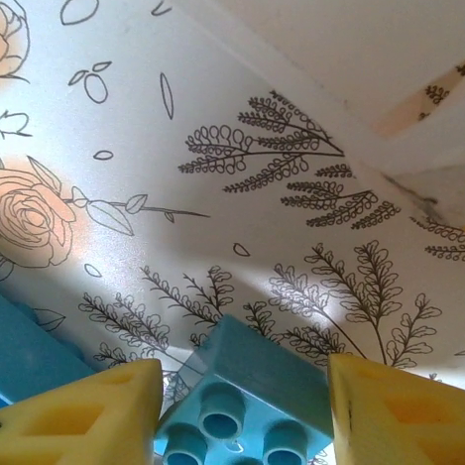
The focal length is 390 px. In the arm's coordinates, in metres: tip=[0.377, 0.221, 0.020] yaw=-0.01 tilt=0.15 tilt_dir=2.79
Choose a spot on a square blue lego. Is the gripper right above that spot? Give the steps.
Square blue lego: at (259, 406)
Going straight down, the gripper lands at: (243, 374)
Gap right in the picture ~ 0.005 m
Gap up in the picture ~ 0.001 m
Picture right, in the arm's axes = (cos(yaw), sin(yaw)) = (cos(-0.01), sin(-0.01)) = (1.000, -0.010)
Picture up, in the arm's axes = (-sin(yaw), cos(yaw)) = (0.010, 1.000)
Move = gap right * picture right + gap up * picture up = 0.005 * (1.000, -0.010) + 0.001 * (0.010, 1.000) = (0.005, 0.001) m
Goal = tip + move = (0.377, 0.221) + (0.005, 0.001) = (0.382, 0.222) m
Length of the move = sqrt(0.005**2 + 0.001**2) = 0.005 m
Lined up (within 0.02 m)? 0.005 < 0.02, so yes
